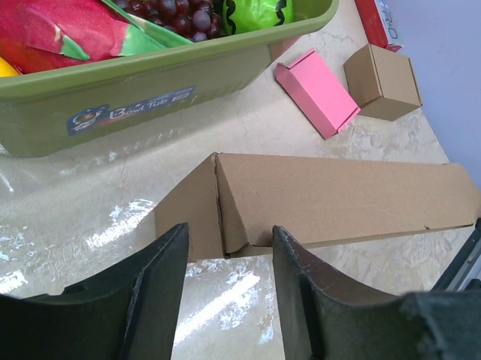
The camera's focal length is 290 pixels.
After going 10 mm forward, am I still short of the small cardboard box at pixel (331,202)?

yes

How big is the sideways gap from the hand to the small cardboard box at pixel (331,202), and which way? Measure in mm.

right: 63

